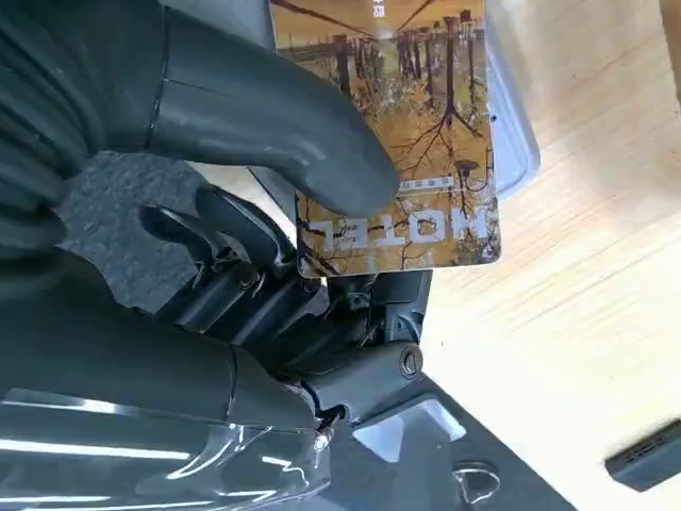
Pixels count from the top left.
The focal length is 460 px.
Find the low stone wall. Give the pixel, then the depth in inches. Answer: I don't see a low stone wall.
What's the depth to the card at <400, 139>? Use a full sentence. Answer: Along the camera's viewing axis, the card at <400, 139> is 4.4 inches out.
